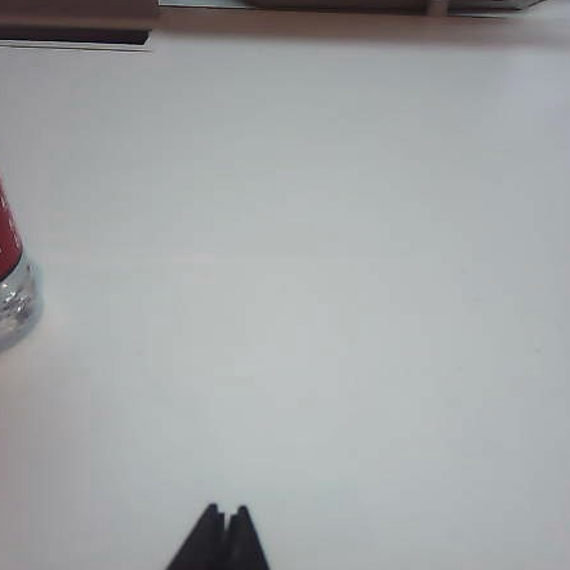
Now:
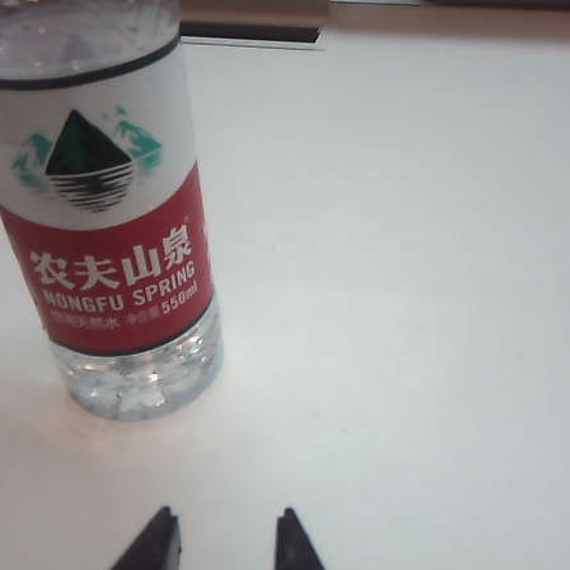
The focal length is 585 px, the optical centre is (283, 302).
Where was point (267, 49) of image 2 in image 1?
[98, 51]
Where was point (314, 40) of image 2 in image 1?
[142, 42]
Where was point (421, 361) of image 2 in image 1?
[205, 299]
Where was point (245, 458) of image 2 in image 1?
[57, 381]
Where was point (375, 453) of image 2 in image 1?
[162, 366]
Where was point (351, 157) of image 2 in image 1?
[166, 145]
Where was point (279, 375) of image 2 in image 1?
[89, 320]
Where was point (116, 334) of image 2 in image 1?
out of view
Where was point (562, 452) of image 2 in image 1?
[299, 349]
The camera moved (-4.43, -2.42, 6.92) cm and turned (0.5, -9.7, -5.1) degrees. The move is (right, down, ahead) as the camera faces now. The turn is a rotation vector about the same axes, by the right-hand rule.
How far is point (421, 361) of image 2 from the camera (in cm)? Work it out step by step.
In image 1: (205, 299)
Lens distortion: small
With the camera's turn undone = (205, 299) rotated by (-0.5, 9.7, 5.1) degrees = (305, 302)
Disparity in x = 305 - 421 = -116 px
Pixels from centre = 305 - 283 = 22 px
Depth = (focal length × move right - pixels from centre × move ahead) / disparity = (585 × (-4.43) - 22 × 6.92) / (-116) = (-2591.55 - 152.24) / (-116) = -2743.79 / (-116) = 23.7 cm
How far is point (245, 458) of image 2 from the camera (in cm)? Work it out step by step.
In image 1: (57, 381)
Lens distortion: small
With the camera's turn undone = (57, 381) rotated by (-0.5, 9.7, 5.1) degrees = (159, 367)
Disparity in y = 367 - 458 = -91 px
Pixels from centre = 367 - 302 = 65 px
Depth = (focal length × move down - pixels from centre × move ahead) / disparity = (585 × (-2.42) - 65 × 6.92) / (-91) = (-1415.7 - 449.8) / (-91) = -1865.5 / (-91) = 20.5 cm
